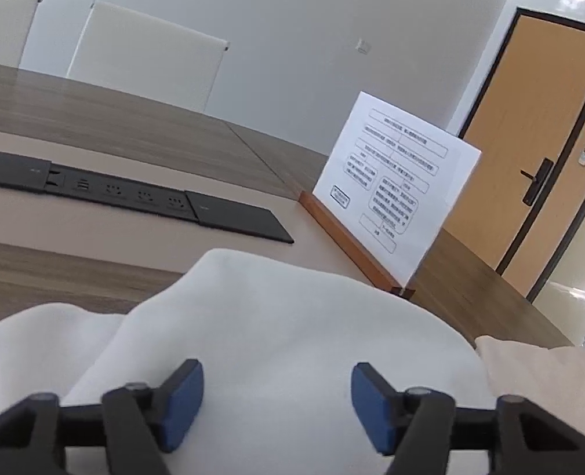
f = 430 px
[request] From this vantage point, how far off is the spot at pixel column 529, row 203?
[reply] Roughly 238.2 centimetres.
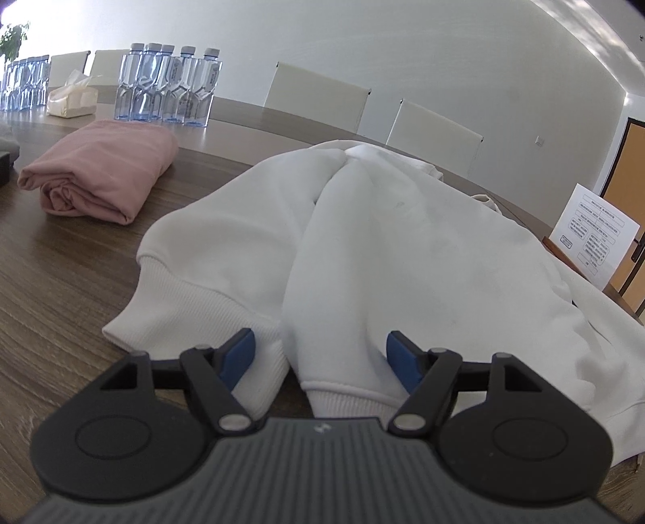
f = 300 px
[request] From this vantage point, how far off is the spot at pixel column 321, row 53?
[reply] Roughly 185.9 centimetres.
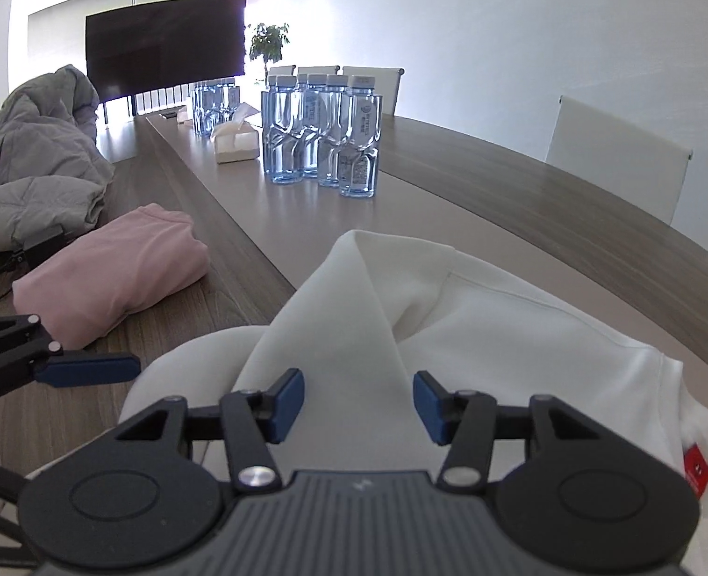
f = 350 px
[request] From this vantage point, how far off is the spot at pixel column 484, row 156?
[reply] Roughly 88.1 centimetres.
